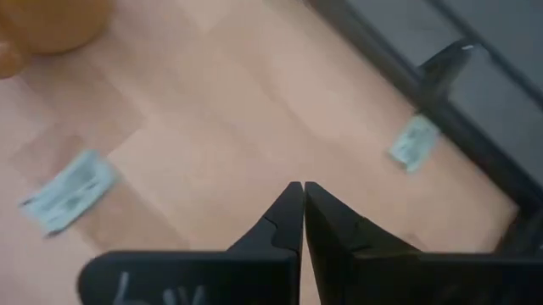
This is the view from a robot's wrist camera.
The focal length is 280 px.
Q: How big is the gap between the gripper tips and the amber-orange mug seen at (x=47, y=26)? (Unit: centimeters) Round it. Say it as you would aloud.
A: twenty-one centimetres
